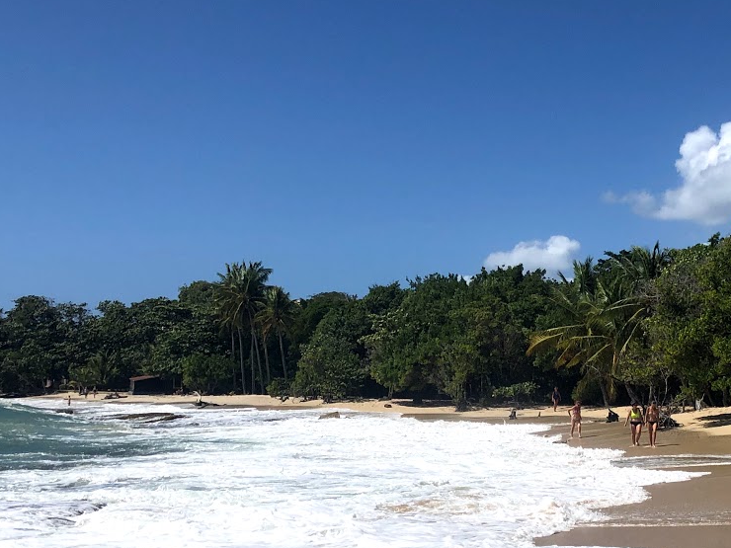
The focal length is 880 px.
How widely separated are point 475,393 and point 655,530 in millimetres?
49135

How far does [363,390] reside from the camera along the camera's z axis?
241 ft

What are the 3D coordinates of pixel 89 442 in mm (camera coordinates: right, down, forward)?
(-10467, 6712, 36491)

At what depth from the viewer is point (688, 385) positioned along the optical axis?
3381 cm

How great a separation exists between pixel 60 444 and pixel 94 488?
16803 millimetres

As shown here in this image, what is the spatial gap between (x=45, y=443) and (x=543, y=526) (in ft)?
91.6

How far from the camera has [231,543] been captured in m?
11.6

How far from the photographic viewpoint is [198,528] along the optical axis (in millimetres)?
12887

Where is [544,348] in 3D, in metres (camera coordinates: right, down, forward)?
(10.62, 4.42, 51.04)

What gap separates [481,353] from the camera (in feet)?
185

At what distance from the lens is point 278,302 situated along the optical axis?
82.5m

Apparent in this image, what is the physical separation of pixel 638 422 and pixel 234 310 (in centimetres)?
5897

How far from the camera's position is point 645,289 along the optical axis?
41222mm

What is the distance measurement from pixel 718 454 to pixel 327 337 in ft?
180

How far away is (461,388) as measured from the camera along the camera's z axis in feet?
190

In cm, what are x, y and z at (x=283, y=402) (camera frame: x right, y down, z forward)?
(-649, 1076, 7454)

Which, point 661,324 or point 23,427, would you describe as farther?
point 23,427

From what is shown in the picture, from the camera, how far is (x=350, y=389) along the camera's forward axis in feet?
239

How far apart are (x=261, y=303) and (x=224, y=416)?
75.7 ft
